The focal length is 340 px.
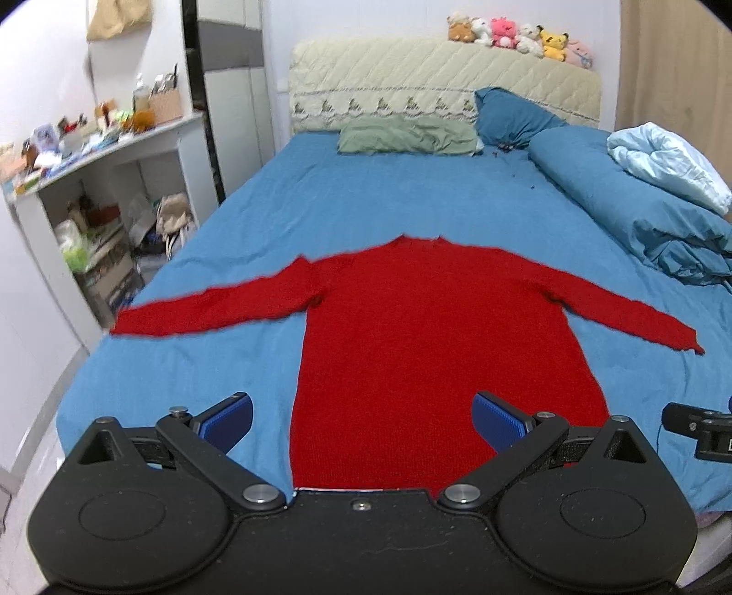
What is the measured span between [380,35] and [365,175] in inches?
42.96

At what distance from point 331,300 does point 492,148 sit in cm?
133.0

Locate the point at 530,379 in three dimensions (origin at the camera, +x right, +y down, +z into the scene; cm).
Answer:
(23.4, 8.8, 42.3)

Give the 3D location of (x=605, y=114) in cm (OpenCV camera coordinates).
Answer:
(137.1, -113.3, 126.8)

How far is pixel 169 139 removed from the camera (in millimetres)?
887

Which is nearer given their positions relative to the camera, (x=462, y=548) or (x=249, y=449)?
(x=462, y=548)

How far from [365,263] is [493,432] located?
1.881ft

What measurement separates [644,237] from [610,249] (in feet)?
0.356

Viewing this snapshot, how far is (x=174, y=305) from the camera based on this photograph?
56.0cm

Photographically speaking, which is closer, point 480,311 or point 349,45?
point 480,311

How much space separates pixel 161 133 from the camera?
86.9cm

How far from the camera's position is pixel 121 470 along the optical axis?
5.7 centimetres

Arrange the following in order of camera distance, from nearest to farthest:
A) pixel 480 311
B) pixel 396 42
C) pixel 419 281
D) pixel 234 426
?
pixel 234 426 < pixel 480 311 < pixel 419 281 < pixel 396 42

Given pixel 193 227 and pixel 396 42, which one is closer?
pixel 193 227

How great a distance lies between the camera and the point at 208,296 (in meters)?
0.576

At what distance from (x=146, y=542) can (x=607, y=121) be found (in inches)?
87.11

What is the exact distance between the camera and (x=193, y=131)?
3.171 feet

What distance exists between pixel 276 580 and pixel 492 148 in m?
1.724

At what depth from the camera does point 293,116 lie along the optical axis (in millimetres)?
1684

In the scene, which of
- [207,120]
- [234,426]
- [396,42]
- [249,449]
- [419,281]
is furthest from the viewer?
[396,42]

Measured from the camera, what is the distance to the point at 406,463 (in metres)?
0.339

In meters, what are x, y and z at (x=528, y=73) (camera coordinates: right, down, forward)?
(0.889, -1.292, 1.292)

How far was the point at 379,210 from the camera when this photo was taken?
885mm
